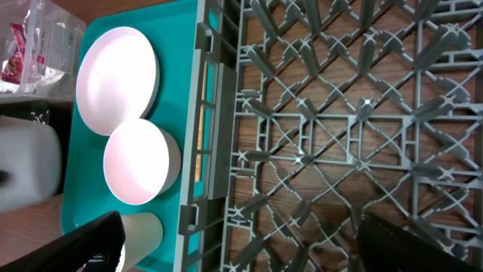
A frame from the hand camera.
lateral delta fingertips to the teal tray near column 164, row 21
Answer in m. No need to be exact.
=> 0.13 metres to the left
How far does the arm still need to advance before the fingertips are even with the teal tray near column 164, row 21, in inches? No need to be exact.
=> Approximately 15 inches
